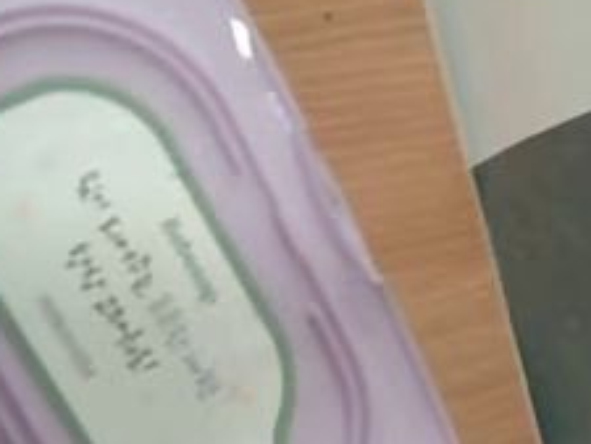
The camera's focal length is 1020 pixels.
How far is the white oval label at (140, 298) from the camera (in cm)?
21.7
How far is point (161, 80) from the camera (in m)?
0.232
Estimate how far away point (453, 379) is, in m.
0.267
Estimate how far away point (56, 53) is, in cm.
22.0
